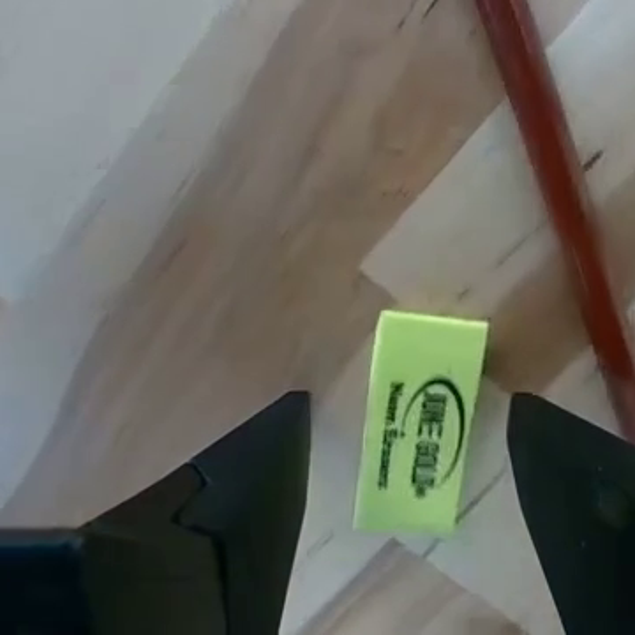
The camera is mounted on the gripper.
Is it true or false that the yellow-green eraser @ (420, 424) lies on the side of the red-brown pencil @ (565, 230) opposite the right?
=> True
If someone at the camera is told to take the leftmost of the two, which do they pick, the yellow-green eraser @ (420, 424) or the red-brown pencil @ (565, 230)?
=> The yellow-green eraser
